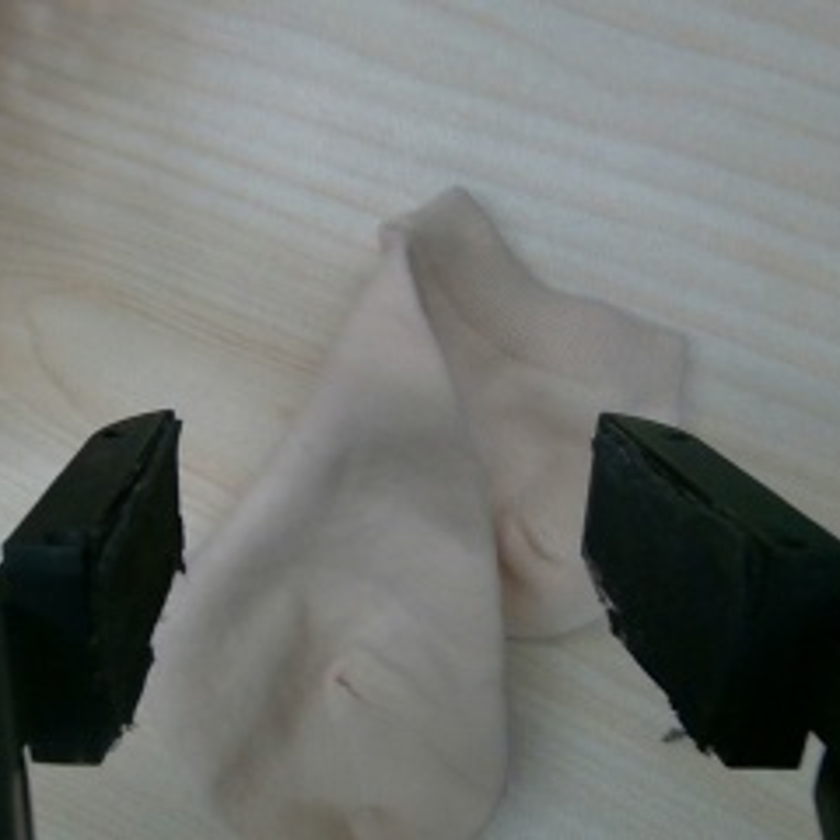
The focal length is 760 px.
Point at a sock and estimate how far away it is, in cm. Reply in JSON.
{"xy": [400, 698], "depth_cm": 17.1}
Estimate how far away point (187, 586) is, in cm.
17.8
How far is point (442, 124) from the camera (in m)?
0.174
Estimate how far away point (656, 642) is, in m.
0.083
